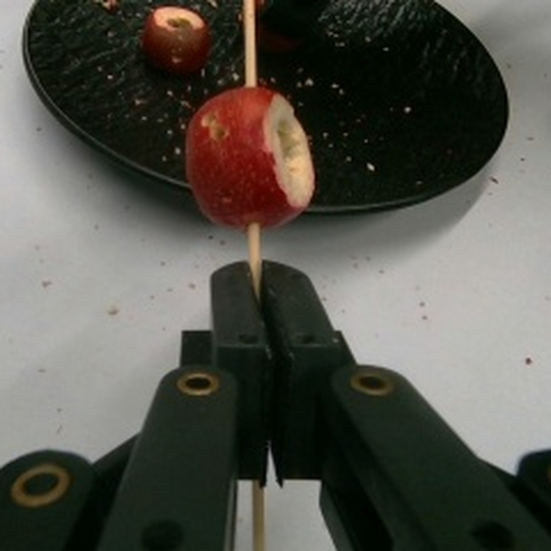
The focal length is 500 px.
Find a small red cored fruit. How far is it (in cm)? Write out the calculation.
Position in the image: (249, 159)
Opposite edges: (250, 88), (250, 223)
Size in the image = 223 - 88 = 135 px
True size ~ 2.3 cm
Distance = focal length * true size / size in the image = 500 * 2.3 / 135 = 8.5 cm
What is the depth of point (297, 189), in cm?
8.8
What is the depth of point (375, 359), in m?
0.16
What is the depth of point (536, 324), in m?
0.17
